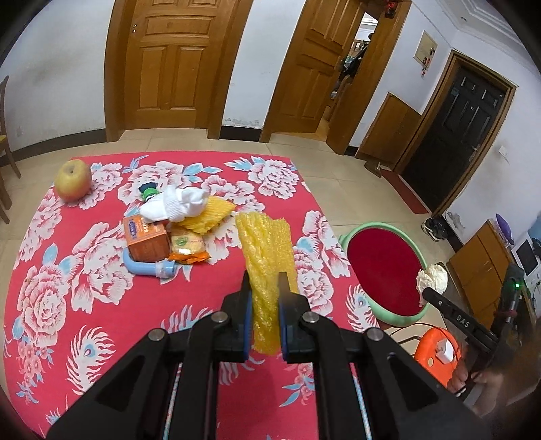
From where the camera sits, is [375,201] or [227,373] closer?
[227,373]

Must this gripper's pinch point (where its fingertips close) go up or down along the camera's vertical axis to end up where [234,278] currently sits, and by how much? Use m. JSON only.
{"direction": "down", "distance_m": 0.031}

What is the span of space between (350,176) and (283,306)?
1921mm

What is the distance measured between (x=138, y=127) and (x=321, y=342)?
1994 millimetres

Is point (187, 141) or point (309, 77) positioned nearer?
point (187, 141)

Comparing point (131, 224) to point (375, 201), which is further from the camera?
point (375, 201)

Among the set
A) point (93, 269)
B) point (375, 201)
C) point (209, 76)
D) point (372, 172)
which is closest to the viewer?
point (93, 269)

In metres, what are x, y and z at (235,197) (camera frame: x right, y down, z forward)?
(-0.055, -0.044, 0.341)

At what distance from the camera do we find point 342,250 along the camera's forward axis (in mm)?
326

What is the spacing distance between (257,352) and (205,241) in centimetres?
15.6

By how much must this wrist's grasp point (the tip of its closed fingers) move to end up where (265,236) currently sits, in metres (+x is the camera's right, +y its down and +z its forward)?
(-0.002, -0.027, 0.006)

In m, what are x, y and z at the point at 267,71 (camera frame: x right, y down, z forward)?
(-0.001, -1.136, 1.249)

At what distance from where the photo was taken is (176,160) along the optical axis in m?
0.373

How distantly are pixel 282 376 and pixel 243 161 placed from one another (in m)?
0.395

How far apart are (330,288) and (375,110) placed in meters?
2.181

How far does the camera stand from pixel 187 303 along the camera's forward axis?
206mm

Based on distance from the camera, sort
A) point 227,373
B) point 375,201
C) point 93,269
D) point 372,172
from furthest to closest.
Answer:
point 372,172 → point 375,201 → point 93,269 → point 227,373

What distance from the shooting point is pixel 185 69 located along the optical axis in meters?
1.203

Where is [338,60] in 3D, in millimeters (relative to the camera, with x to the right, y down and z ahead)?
(732, -1711, 1579)

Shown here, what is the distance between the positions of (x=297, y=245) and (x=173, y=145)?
1.461 meters

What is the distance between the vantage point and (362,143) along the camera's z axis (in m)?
2.026

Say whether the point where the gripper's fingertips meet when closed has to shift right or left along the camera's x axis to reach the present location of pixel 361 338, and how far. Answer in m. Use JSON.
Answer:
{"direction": "right", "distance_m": 0.036}

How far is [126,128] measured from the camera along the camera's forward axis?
4.533 ft

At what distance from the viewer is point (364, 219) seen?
139.5 cm

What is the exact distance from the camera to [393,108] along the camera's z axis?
167.8cm

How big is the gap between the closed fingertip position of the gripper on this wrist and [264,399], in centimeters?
14.4

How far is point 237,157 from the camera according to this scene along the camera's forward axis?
43.5cm
